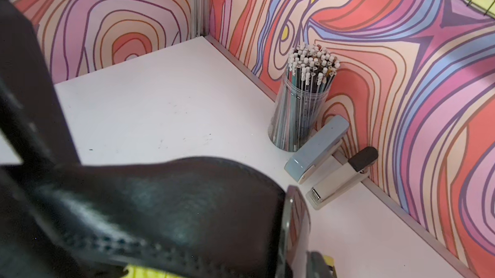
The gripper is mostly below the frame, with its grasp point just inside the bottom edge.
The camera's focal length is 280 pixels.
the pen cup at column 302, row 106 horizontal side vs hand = Right
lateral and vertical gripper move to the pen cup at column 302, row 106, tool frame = Right: 39 mm, then down: 122 mm
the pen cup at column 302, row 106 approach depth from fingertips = 370 mm
